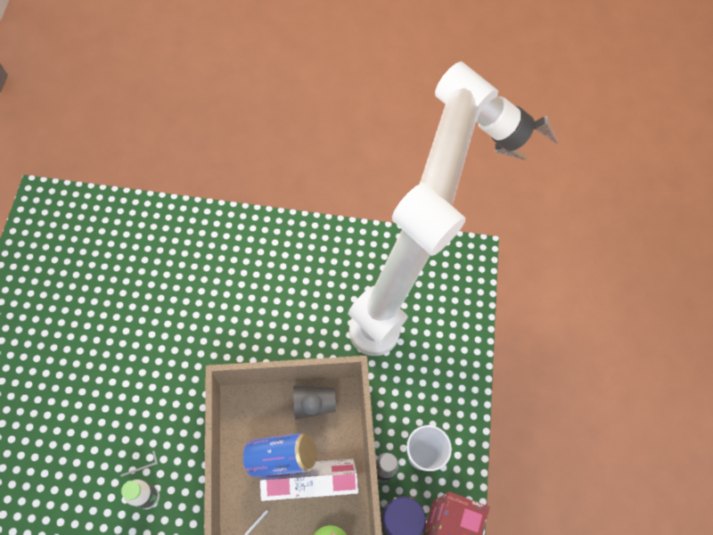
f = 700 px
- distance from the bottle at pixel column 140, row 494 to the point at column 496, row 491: 1.15 m
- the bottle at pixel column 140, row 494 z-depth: 1.21 m
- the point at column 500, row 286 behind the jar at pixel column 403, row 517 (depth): 1.06 m
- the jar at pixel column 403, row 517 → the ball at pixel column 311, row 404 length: 0.26 m
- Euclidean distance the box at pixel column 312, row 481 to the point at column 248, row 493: 0.16 m
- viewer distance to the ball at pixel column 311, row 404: 1.29 m
